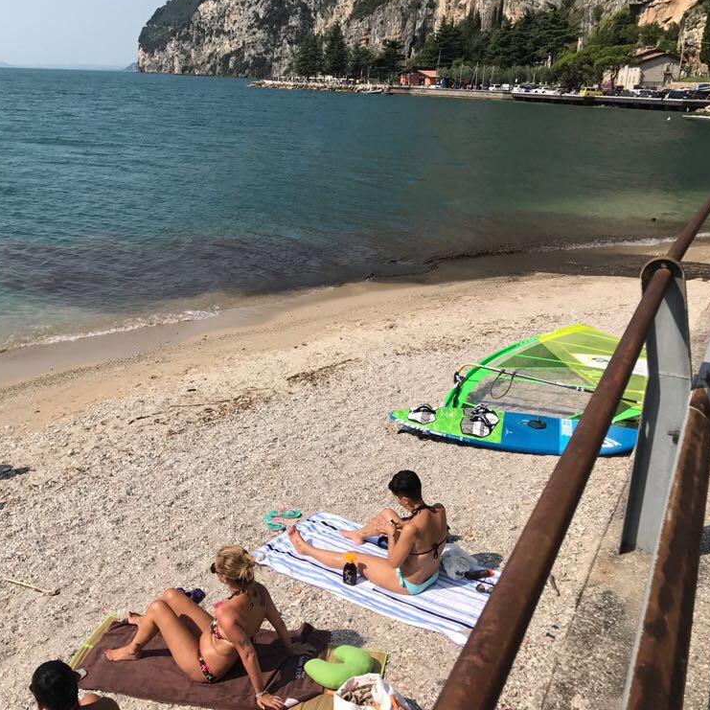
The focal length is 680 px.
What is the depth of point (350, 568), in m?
6.348
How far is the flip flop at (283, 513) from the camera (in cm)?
764.5
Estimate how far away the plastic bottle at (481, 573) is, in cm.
625.4
